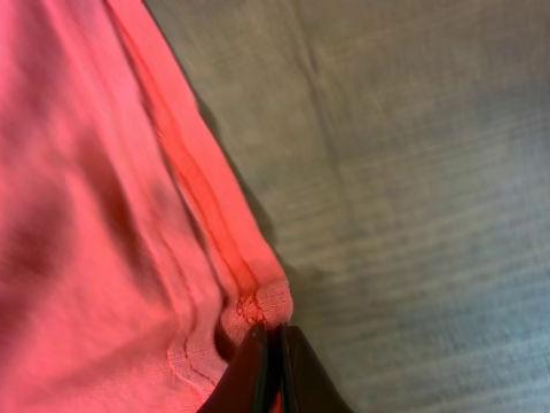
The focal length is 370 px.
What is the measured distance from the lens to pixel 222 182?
0.353 feet

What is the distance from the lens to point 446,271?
0.339 ft

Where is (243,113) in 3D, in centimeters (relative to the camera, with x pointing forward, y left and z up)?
(10.8, 0.9, 2.7)

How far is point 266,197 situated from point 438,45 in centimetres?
6.5

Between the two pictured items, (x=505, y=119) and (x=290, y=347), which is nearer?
(x=290, y=347)

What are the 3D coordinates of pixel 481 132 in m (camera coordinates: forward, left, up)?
(0.102, -0.058, 0.021)

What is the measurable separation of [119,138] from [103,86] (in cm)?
1.6

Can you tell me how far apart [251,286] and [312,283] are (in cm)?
1.7

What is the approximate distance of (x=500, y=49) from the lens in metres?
0.101

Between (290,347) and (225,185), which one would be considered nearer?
(290,347)

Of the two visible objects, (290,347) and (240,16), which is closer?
(290,347)

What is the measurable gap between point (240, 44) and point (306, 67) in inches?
0.81

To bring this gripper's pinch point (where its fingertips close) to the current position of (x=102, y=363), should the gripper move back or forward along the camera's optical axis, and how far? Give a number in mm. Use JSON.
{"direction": "forward", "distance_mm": 19}

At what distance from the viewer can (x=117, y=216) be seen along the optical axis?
11.0 cm

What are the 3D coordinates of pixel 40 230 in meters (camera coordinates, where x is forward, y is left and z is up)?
(0.113, 0.071, -0.007)

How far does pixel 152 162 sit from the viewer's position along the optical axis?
10.8 cm

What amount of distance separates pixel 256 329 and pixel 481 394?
0.226 ft

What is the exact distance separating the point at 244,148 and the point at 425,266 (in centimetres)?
6.2

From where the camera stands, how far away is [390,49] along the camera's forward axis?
0.342ft

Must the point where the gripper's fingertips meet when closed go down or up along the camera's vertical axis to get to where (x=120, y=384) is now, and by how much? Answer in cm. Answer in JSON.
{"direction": "down", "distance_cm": 2.0}

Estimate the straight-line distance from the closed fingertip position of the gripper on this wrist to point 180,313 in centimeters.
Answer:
3.2

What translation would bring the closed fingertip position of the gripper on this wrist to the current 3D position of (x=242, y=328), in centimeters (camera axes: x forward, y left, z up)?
(1.3, 1.1, -0.1)

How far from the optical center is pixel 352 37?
0.105 m

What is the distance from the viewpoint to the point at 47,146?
11.2cm

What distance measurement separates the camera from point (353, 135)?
0.346 ft
